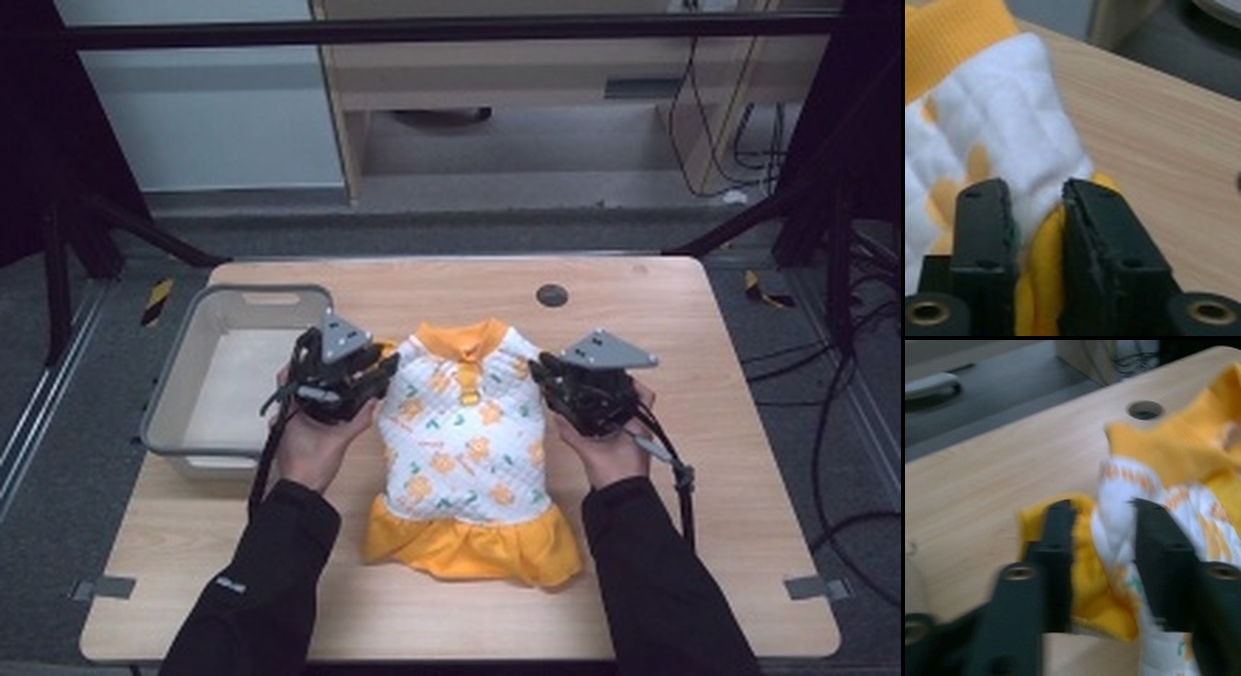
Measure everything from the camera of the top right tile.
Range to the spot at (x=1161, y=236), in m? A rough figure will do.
Close to 0.30 m.
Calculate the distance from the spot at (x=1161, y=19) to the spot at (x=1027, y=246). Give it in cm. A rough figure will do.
About 180 cm.
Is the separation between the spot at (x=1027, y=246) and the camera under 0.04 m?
no
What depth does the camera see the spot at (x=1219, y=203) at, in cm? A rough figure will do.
I'd say 33 cm.
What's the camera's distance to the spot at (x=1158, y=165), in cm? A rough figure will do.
35 cm from the camera.
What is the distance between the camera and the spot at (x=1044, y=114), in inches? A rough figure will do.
Maybe 4 in.
